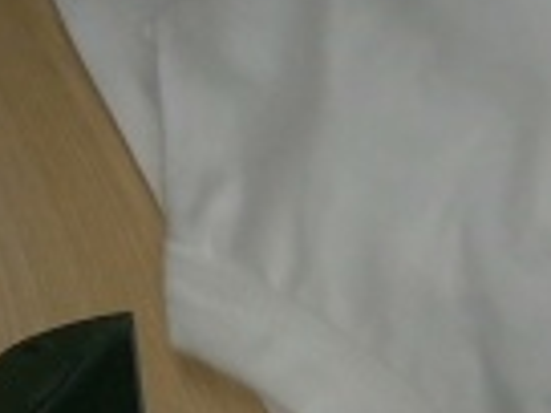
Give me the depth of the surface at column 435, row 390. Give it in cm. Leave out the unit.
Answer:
16
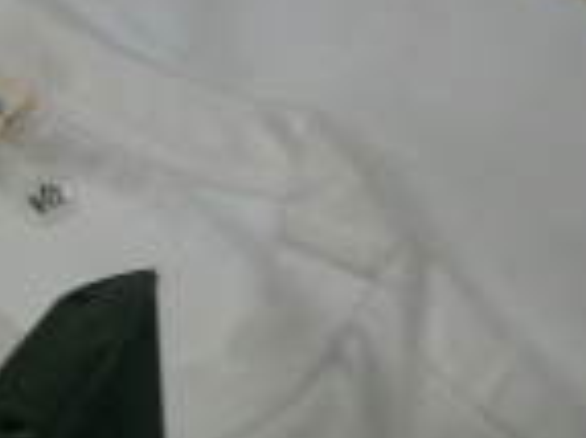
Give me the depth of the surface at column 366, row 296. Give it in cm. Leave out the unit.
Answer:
12
